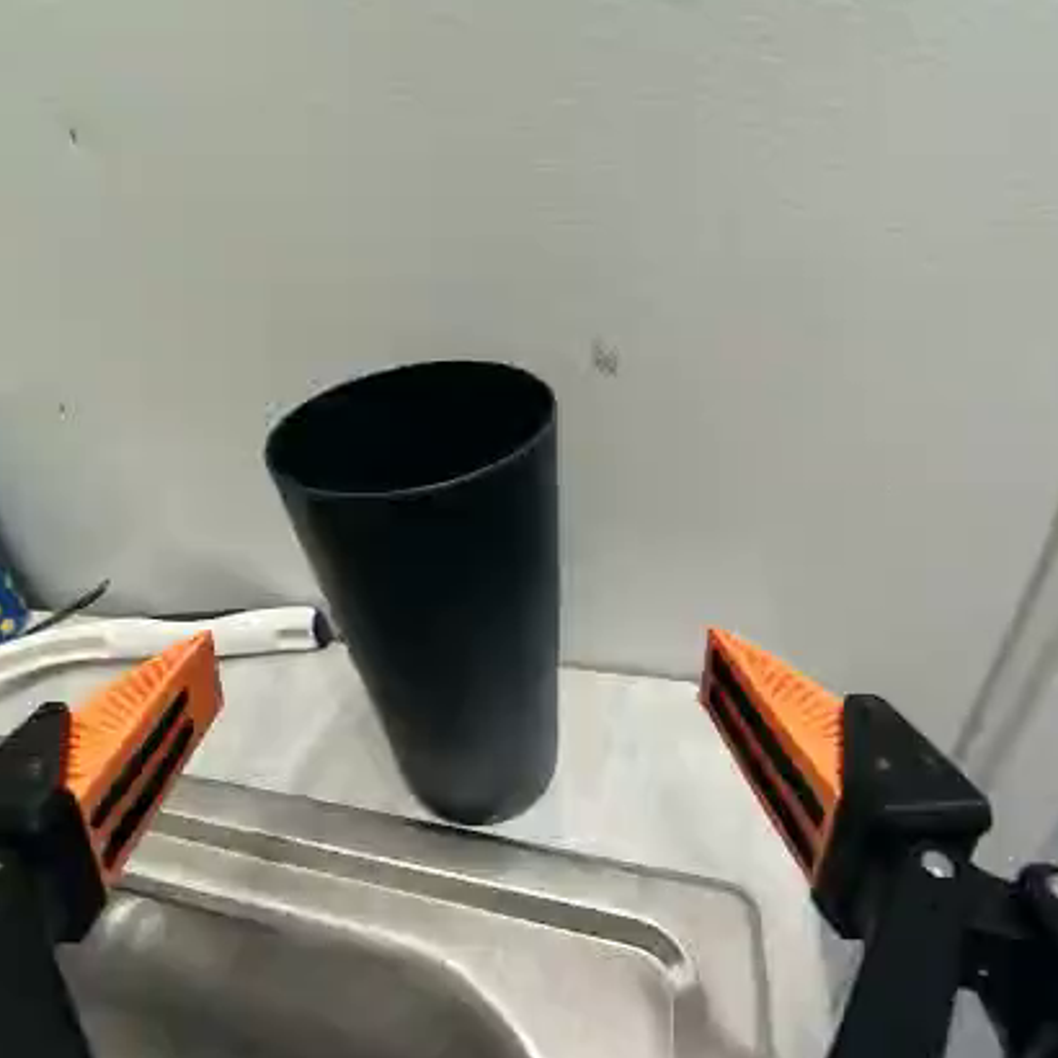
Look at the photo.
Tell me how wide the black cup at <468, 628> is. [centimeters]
roughly 7.4 cm

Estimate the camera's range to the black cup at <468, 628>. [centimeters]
roughly 18.4 cm

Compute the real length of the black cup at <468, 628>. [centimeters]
roughly 16.8 cm

